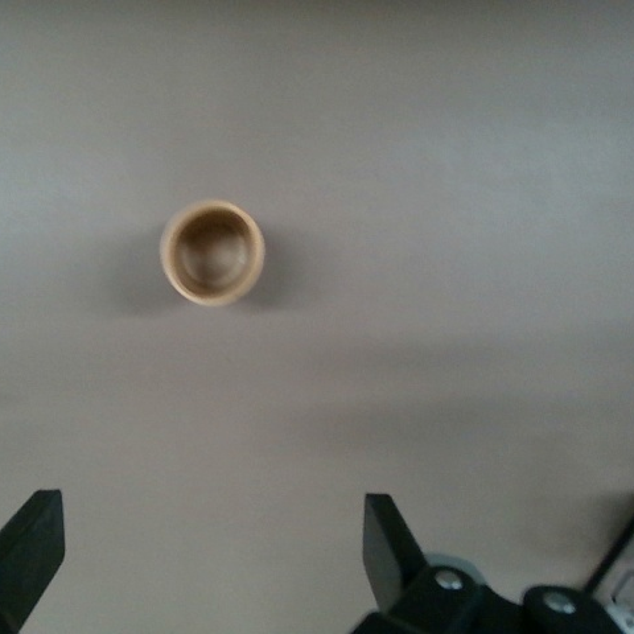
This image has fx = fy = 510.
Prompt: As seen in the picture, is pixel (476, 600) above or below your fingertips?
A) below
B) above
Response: A

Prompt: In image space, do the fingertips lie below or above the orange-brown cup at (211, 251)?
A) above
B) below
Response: B

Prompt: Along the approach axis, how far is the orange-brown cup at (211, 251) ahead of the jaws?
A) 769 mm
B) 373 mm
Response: B

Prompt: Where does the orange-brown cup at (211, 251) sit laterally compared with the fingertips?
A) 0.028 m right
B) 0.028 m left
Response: B

